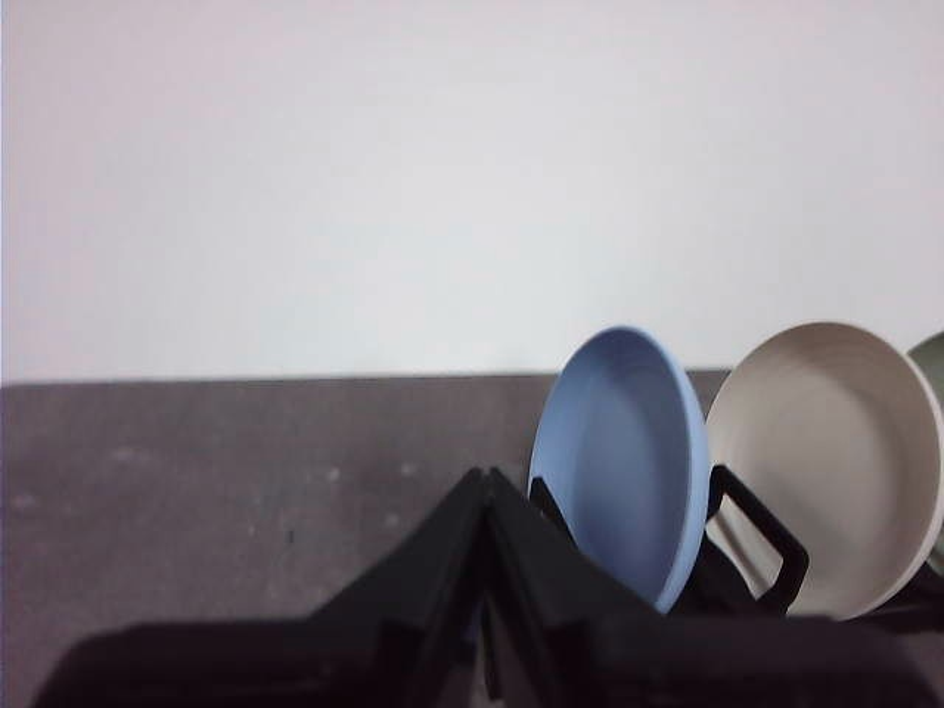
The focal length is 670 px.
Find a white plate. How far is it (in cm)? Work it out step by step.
Location: (823, 419)
Edges: (777, 335), (903, 584)
Size in the image = sqrt((903 - 777)^2 + (584 - 335)^2) = 279 px
True size ≈ 18.7 cm
Distance from the camera = focal length * true size / size in the image = 670 * 18.7 / 279 = 44.9 cm
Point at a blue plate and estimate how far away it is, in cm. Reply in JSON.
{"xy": [621, 457], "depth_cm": 43.8}
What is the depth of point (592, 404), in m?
0.478
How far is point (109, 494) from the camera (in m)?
0.544
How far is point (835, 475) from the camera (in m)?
0.459
